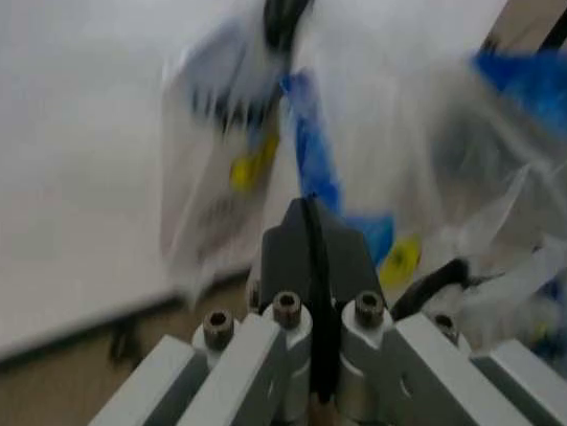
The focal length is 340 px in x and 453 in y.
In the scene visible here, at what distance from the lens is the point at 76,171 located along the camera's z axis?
1.366ft

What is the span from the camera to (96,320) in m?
0.610

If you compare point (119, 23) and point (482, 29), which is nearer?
point (119, 23)

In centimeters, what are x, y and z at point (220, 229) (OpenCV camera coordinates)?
(-10.2, 2.0, 55.1)

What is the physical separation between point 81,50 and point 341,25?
333 mm

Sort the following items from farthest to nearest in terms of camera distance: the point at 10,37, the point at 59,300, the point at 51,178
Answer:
the point at 59,300 > the point at 51,178 > the point at 10,37

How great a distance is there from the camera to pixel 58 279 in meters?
0.507

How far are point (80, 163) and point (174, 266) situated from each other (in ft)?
0.584

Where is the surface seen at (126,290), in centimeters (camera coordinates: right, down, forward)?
(-28.0, 10.4, 59.9)

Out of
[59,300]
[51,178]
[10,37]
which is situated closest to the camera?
[10,37]

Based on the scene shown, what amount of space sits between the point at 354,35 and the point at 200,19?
0.782 ft

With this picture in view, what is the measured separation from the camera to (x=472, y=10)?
614 millimetres

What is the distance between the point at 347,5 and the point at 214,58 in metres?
0.197

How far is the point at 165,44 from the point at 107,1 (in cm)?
6.7

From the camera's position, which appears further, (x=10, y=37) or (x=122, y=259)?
(x=122, y=259)

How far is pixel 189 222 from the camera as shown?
0.503 meters

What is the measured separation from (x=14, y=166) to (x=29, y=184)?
25mm

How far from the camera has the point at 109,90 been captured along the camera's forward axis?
378 mm

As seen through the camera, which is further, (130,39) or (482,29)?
(482,29)

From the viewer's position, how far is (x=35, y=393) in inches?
24.64

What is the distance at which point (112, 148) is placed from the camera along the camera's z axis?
42.2cm

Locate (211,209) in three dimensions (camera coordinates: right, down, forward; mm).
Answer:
(-108, -3, 514)

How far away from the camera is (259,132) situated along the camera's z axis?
48.0cm
